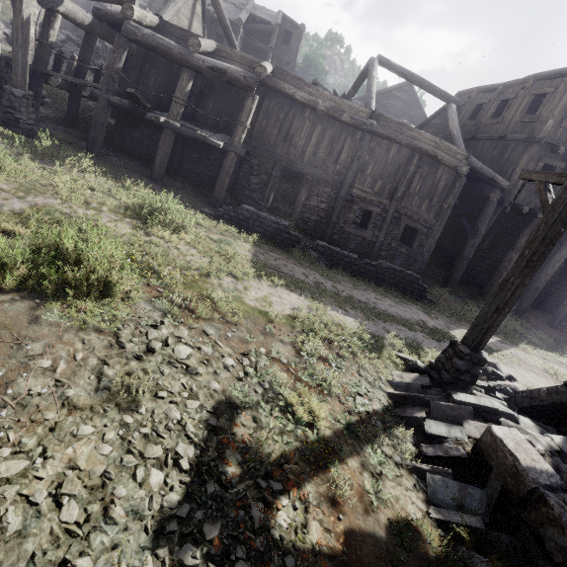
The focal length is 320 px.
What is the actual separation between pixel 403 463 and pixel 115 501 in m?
3.80

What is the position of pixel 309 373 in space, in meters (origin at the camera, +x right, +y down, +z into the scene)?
(0.45, 1.56, 5.56)

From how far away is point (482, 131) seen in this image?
17.7m

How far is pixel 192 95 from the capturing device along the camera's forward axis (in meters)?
12.3

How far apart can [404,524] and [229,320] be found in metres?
3.85

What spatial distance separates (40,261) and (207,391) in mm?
3173

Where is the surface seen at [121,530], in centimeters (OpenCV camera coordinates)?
(-135, 204, 265)

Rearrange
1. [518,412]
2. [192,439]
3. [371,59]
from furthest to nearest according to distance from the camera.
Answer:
[371,59] > [518,412] > [192,439]

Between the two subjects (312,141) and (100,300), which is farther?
(312,141)

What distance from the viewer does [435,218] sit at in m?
14.8

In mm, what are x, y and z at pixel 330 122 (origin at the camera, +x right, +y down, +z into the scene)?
(1953, -6750, 13099)

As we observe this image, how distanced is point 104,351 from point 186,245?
13.3 feet

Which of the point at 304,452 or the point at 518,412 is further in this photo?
the point at 518,412

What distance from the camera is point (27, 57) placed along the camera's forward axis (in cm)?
905

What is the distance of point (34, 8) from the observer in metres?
16.2

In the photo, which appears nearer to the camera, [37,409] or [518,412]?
[37,409]

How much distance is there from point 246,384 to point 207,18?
26556 mm

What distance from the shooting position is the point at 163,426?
3579 mm

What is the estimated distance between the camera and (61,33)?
933 inches

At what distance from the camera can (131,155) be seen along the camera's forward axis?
12735mm

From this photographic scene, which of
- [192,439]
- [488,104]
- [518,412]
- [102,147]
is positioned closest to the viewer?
[192,439]

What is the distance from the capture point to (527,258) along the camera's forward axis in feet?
18.4

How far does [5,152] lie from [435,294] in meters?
16.0
